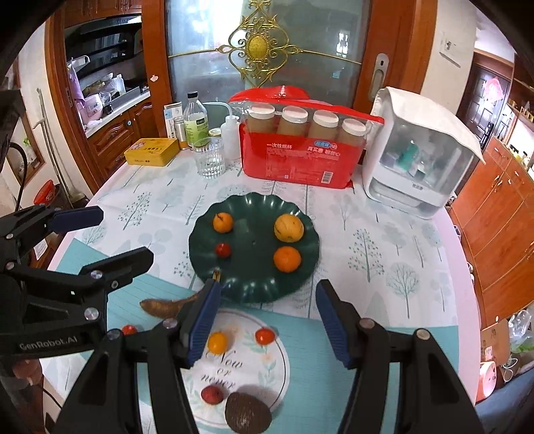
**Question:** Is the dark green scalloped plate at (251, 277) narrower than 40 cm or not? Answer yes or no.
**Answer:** Yes

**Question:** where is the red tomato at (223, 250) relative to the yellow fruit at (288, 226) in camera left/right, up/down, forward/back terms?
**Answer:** Left by 11.5 cm / down by 4.3 cm / back by 0.9 cm

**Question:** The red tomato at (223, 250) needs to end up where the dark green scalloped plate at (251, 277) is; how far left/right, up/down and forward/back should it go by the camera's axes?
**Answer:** Right by 4.9 cm / down by 4.6 cm / back by 0.7 cm

